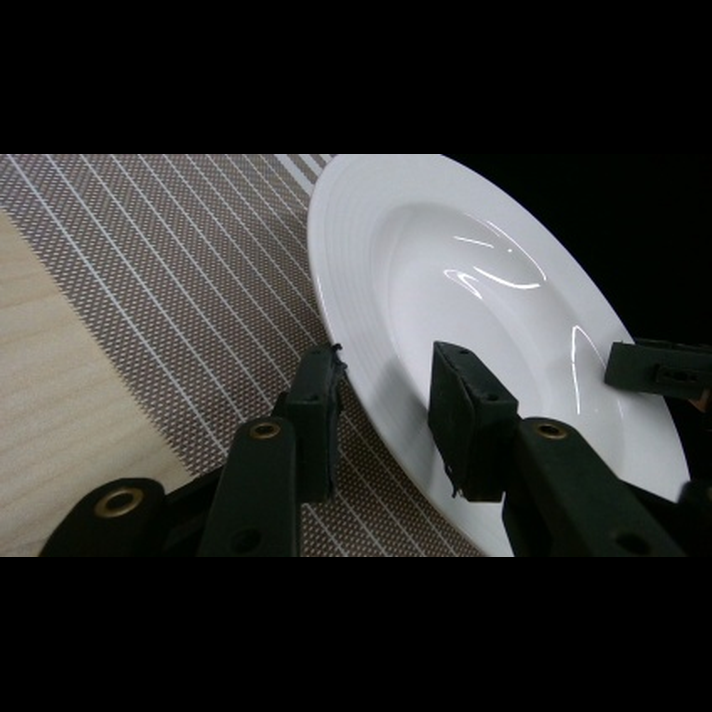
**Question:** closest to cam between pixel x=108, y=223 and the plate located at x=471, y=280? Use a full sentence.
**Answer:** Of pixel x=108, y=223 and the plate located at x=471, y=280, the lower depth value goes to pixel x=108, y=223.

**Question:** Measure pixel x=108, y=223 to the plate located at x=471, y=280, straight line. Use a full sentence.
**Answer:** distance from pixel x=108, y=223 to the plate located at x=471, y=280 is roughly 18.3 cm

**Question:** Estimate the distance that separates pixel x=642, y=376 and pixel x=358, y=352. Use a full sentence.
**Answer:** Measured in 3D, the distance from pixel x=642, y=376 to pixel x=358, y=352 is 16.6 cm.

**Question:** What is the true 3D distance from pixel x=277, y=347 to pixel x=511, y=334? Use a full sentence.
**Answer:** Measured point to point, pixel x=277, y=347 and pixel x=511, y=334 are 13.7 cm apart.

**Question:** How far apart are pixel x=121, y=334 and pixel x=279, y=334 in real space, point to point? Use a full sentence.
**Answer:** The distance of pixel x=121, y=334 from pixel x=279, y=334 is about 6.1 cm.

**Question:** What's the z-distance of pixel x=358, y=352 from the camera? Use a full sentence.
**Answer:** The range from the camera to pixel x=358, y=352 is 10.6 cm.

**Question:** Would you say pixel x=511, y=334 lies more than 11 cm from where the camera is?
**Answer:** yes

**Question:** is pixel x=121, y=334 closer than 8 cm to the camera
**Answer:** no

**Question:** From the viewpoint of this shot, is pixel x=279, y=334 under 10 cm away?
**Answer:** no

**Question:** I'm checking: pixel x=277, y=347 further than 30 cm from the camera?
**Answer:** no

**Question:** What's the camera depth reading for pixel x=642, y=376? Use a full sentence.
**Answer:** In camera coordinates, pixel x=642, y=376 has a depth of 18.5 cm.

